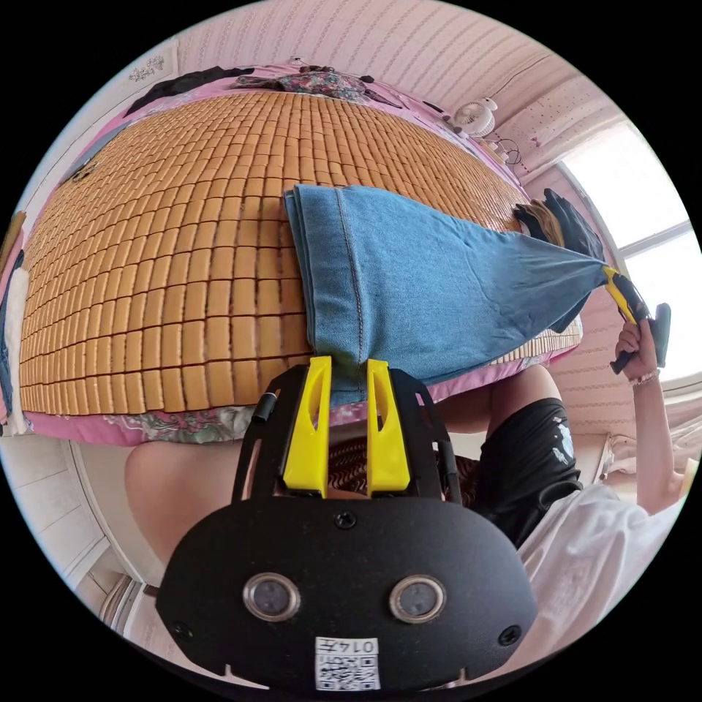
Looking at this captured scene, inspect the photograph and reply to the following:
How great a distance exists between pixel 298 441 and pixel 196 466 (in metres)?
0.168

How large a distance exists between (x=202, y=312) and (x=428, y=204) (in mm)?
373

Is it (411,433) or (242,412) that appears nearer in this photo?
(411,433)

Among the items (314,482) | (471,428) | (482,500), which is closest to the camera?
(314,482)

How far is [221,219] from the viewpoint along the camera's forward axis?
0.165 metres

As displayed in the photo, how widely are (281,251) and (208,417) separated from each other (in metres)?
0.176

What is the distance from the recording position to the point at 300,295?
0.611 feet

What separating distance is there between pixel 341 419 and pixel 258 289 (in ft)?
0.501

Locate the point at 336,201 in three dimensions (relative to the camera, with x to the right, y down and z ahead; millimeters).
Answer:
(-15, -148, 162)

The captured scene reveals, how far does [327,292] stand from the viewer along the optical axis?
0.519 ft

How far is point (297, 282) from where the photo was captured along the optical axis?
0.187 meters

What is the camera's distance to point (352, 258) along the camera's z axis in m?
0.159

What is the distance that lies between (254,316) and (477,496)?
40.0cm

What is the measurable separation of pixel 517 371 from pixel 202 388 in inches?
20.11

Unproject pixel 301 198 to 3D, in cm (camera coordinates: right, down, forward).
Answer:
(-5.0, -15.4, 16.0)

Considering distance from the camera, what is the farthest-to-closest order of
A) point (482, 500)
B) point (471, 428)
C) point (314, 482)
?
point (471, 428) > point (482, 500) > point (314, 482)

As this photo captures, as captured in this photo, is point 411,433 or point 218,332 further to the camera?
point 218,332

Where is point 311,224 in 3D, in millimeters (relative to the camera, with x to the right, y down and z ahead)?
(-38, -121, 161)

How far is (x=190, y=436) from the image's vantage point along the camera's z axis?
156mm

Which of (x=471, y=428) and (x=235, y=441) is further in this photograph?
(x=471, y=428)

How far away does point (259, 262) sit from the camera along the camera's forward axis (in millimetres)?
176

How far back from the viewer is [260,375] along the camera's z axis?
0.164 metres

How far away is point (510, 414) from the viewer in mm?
328
